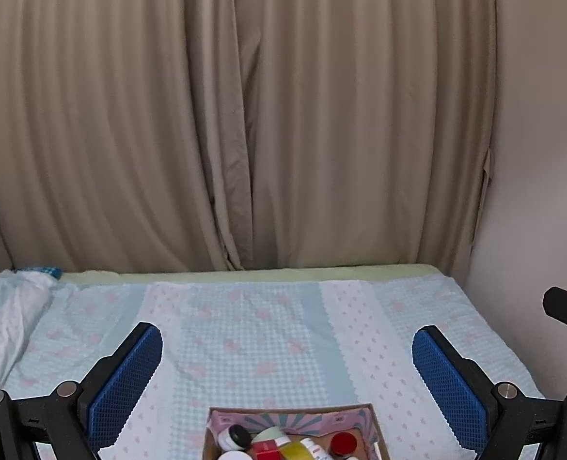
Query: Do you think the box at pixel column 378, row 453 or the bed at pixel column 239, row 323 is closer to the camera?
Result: the box
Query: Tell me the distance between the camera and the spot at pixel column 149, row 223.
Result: 968 millimeters
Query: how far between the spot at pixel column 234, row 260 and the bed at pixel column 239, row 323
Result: 309 millimeters
